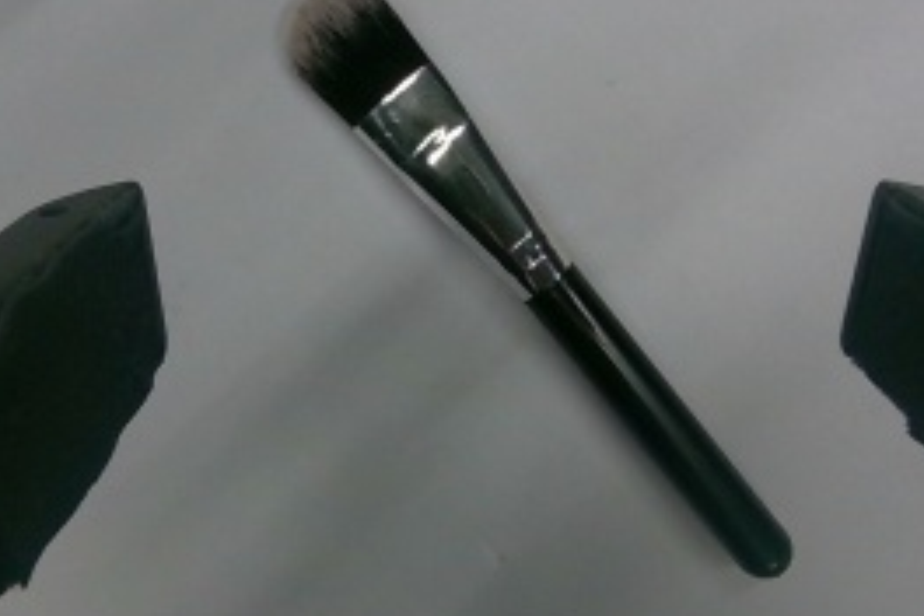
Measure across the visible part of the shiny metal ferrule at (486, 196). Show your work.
True size ≈ 4.7 cm
Edges: (389, 93), (559, 274)
Apparent size = √((559 − 389)² + (274 − 93)²) = 248 px
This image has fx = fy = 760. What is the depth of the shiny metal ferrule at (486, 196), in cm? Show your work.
Distance = focal length × true size / apparent size = 760 × 4.7 / 248 = 14.4 cm
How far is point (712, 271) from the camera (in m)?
0.152
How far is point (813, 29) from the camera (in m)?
0.152
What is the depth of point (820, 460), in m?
0.155
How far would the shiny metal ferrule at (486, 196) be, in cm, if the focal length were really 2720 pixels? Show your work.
Distance = focal length × true size / apparent size = 2720 × 4.7 / 248 = 51.5 cm
